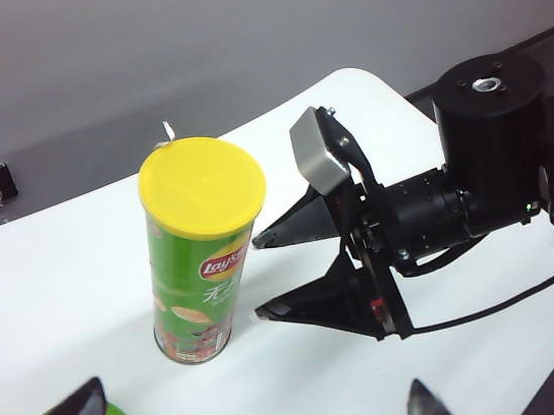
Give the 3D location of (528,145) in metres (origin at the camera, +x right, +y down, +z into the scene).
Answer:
(0.139, -0.034, 0.251)

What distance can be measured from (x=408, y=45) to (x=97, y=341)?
1293mm

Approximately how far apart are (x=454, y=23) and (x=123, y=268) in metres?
1.419

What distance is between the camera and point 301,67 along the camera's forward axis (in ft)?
3.759

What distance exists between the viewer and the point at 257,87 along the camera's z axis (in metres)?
1.091

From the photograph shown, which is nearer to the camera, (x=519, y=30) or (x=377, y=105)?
(x=377, y=105)

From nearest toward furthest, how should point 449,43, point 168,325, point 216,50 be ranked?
1. point 168,325
2. point 216,50
3. point 449,43

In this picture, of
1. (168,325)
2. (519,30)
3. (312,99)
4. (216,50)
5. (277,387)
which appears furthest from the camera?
(519,30)

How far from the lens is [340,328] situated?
29.3cm

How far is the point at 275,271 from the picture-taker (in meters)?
0.469

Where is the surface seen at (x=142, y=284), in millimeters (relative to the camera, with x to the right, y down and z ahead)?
(-126, 72, 440)

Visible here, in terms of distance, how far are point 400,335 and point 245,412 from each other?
0.181 metres

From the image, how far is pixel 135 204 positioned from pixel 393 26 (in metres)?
1.040

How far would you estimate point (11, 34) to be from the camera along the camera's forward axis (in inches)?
26.55

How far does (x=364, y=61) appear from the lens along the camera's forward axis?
130.2 centimetres

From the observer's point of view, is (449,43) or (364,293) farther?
(449,43)

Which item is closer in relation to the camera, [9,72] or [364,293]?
[364,293]

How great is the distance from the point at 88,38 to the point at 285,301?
2.084 feet

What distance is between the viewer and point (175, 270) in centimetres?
27.7

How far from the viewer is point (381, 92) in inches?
26.95

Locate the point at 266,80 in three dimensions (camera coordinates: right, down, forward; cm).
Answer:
(-2.5, -29.9, 109.5)

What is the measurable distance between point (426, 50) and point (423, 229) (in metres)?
1.366

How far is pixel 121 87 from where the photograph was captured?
85.8 centimetres
